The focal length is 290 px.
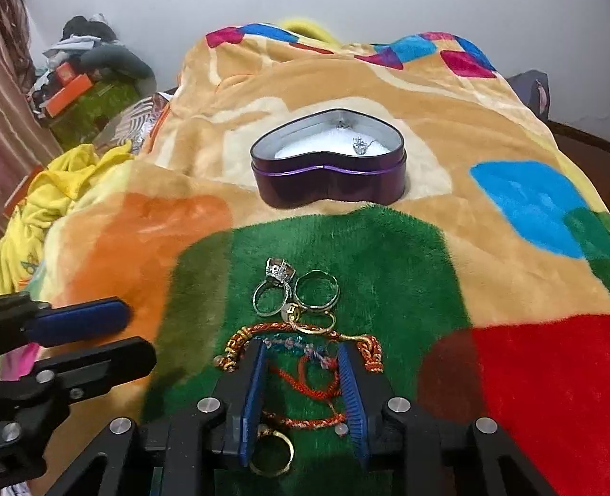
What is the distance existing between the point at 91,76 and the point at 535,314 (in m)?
1.845

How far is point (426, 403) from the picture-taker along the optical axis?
9.5cm

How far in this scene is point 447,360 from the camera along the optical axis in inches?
4.13

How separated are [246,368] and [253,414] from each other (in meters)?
0.021

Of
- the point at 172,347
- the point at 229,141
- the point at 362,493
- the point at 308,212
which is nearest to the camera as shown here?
the point at 362,493

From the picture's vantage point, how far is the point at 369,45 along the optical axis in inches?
25.78

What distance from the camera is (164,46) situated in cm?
123.6

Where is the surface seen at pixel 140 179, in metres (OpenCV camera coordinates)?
(-0.133, -0.058, 0.208)

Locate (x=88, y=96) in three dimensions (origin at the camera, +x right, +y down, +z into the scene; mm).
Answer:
(-1128, -844, 1092)

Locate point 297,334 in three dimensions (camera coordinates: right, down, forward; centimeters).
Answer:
(-0.3, 3.8, 12.6)

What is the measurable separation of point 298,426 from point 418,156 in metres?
0.197

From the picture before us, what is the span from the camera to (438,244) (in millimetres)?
134

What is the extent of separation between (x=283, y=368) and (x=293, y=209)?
0.346 ft

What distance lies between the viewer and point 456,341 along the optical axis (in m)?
0.109

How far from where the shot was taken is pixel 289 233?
0.567ft

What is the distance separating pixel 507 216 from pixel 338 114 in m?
0.153

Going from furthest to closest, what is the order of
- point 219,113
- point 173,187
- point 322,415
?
1. point 219,113
2. point 173,187
3. point 322,415

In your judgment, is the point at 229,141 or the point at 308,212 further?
the point at 229,141

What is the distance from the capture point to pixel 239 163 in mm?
243

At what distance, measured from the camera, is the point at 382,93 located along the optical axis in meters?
0.272

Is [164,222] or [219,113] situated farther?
[219,113]

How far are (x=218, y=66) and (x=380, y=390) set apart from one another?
0.665 m

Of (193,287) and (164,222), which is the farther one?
(164,222)
